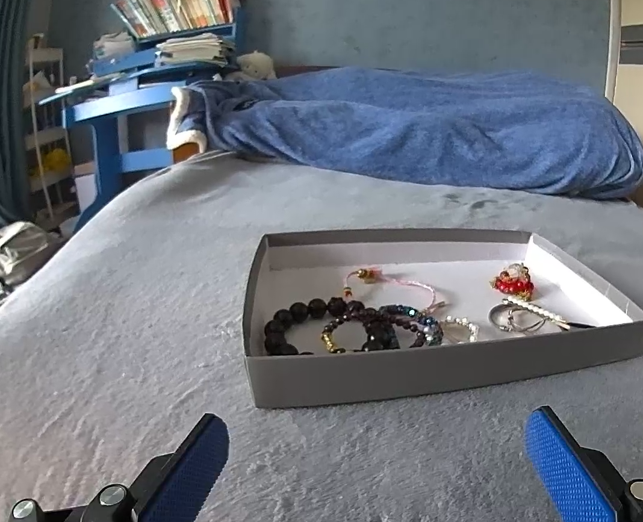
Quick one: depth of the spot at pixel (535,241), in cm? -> About 35.9 centimetres
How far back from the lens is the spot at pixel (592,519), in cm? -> About 4.9 centimetres
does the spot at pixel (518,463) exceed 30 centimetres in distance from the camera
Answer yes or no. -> No
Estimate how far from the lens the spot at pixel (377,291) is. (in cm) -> About 31.2 centimetres
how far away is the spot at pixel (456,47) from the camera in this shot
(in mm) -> About 1485 millimetres
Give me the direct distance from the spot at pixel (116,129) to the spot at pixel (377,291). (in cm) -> About 189.2 centimetres
